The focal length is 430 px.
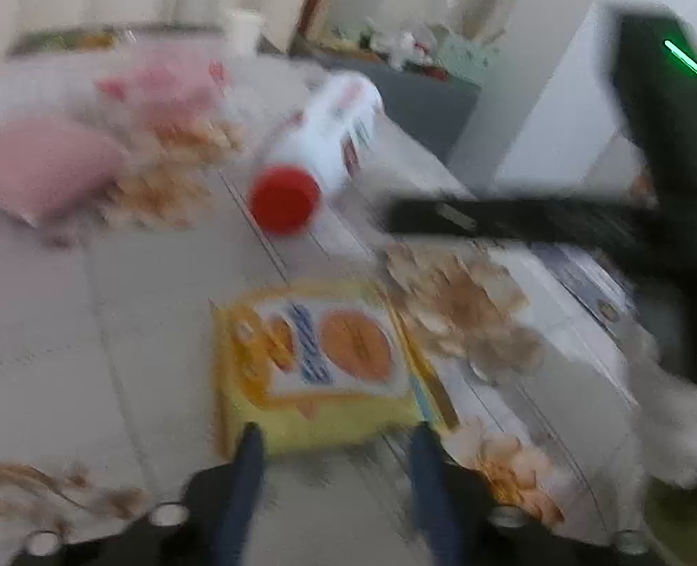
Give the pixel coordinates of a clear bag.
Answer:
[164,87]

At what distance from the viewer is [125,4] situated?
673 millimetres

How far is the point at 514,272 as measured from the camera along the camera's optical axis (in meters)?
0.322

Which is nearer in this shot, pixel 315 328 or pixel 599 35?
pixel 315 328

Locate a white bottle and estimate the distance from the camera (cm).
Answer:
(331, 142), 25.6 cm

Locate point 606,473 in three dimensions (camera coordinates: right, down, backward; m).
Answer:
(0.159, 0.110, -0.209)

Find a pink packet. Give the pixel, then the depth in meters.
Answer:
[42, 170], 0.195 meters

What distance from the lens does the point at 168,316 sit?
0.615ft

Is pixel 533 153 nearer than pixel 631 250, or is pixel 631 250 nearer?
pixel 631 250

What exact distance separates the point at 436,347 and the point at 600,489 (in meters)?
0.133

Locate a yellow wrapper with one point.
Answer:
[323,363]

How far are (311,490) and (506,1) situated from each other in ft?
5.020

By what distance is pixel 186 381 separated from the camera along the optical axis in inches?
6.59

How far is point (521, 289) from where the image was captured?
0.309 metres

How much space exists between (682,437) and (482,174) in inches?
52.84

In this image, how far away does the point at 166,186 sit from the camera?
25.6 cm

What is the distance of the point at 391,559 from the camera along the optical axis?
0.459ft

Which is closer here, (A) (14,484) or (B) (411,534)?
(A) (14,484)

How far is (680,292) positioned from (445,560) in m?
0.119

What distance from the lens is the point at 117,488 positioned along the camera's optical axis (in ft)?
0.409

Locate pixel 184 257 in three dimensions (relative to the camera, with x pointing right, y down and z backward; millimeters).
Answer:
(-87, -15, -218)
